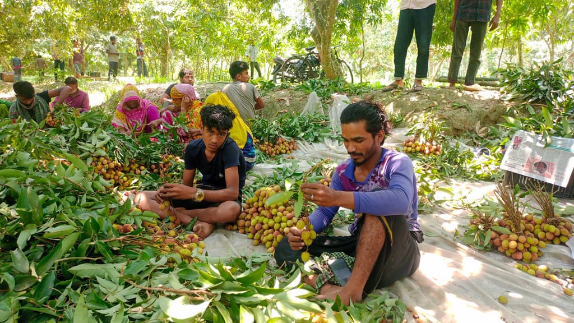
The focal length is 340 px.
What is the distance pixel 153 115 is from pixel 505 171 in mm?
3984

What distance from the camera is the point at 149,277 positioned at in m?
1.47

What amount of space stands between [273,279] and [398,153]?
921 millimetres

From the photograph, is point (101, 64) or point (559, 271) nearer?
point (559, 271)

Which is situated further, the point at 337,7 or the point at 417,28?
the point at 337,7

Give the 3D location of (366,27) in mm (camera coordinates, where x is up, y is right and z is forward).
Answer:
(11902, 7061, 29891)

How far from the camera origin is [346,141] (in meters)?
1.77

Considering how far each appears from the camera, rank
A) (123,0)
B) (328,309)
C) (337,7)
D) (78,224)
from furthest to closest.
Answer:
(337,7), (123,0), (78,224), (328,309)

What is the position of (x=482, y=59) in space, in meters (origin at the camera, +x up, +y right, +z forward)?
(11.76, 22.52, 38.59)

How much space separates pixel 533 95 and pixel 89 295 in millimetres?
5208

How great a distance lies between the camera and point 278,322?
1.18 m

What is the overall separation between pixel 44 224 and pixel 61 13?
693 centimetres

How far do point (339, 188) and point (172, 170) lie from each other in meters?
2.11

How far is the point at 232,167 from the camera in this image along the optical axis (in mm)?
2502

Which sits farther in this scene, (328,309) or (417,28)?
(417,28)

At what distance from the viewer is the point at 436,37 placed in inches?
298

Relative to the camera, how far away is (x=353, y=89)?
6520 mm

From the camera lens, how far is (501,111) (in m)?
4.73

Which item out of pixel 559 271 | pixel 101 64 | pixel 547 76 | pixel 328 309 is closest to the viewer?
pixel 328 309

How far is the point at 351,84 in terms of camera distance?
283 inches

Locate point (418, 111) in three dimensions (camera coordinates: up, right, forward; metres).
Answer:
(0.76, 1.99, 5.09)

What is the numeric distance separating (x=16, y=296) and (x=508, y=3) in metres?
8.43

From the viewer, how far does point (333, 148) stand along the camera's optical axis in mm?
4895
